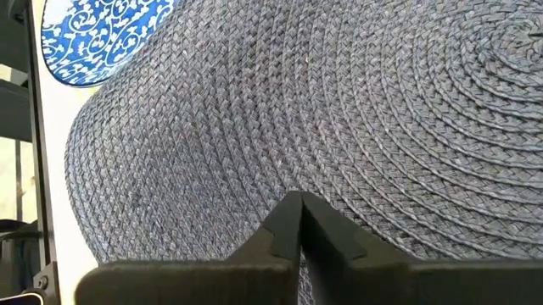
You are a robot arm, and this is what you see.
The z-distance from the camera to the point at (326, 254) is 2.8 inches.
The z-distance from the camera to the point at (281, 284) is 1.4 inches.
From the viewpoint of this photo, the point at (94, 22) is 7.2 inches away.
